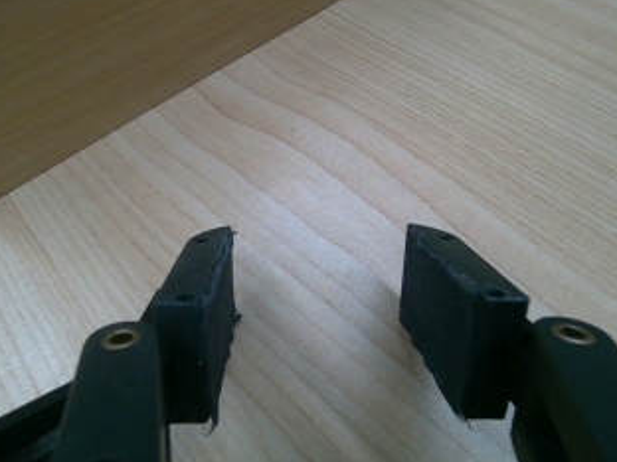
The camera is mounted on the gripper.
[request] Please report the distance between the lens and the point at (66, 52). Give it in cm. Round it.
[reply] 11 cm.
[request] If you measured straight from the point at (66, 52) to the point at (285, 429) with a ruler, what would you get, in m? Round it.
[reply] About 0.11 m, straight-line.
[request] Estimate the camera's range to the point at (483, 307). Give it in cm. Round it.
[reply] About 6 cm from the camera.
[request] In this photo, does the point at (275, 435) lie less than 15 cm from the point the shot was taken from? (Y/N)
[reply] Y
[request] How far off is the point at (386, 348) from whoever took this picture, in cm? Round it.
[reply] Roughly 10 cm from the viewpoint.
